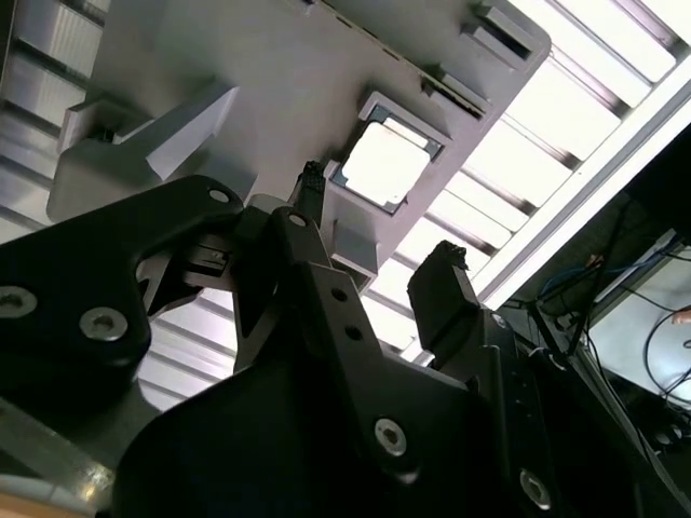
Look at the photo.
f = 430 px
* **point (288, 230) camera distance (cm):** 11
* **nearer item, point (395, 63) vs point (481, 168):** point (395, 63)
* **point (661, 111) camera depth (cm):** 26
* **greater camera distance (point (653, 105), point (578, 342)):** point (578, 342)
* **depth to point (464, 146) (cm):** 26
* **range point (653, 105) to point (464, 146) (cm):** 11
